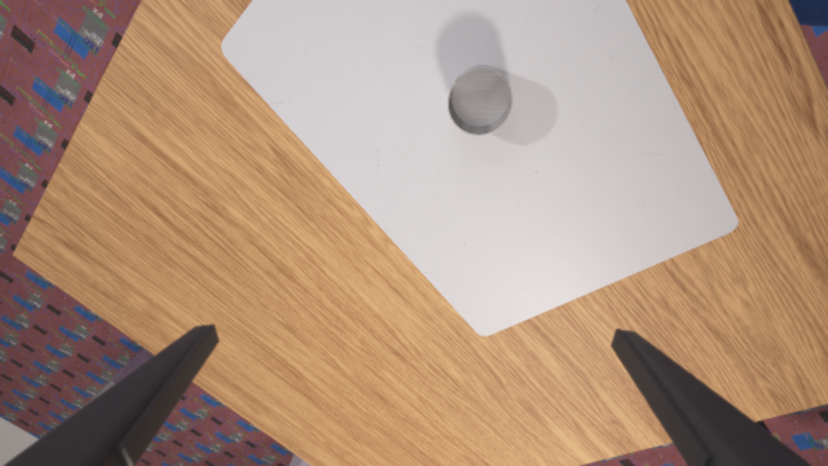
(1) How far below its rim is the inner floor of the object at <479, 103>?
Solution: Around 2.8 cm.
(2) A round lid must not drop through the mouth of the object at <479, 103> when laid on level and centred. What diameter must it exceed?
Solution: Around 5.9 cm.
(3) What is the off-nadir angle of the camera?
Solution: Around 32 deg.
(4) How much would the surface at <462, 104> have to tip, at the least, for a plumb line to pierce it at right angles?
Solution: Around 0 deg.
